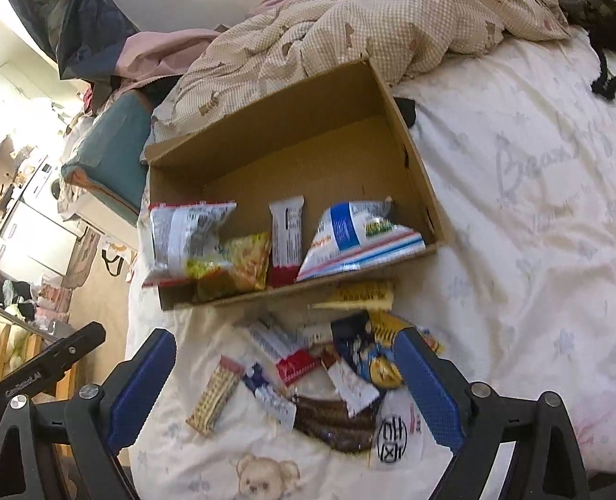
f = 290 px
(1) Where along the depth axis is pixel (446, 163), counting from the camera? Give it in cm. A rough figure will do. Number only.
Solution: 30
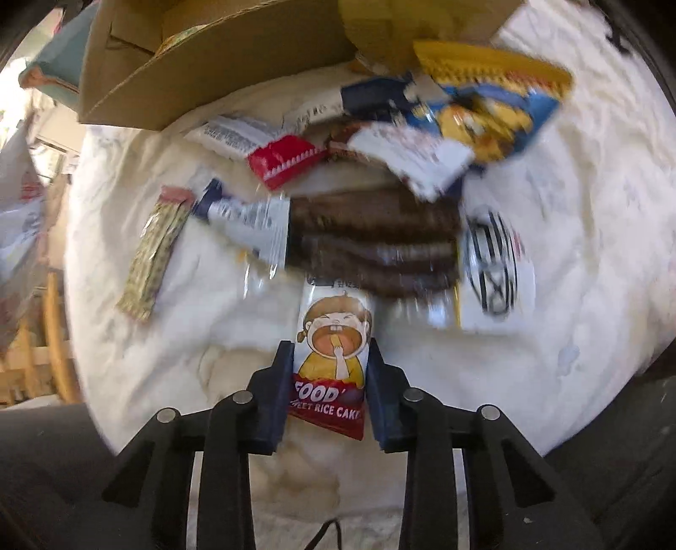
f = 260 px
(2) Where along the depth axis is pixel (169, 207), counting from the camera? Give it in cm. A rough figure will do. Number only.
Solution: 15
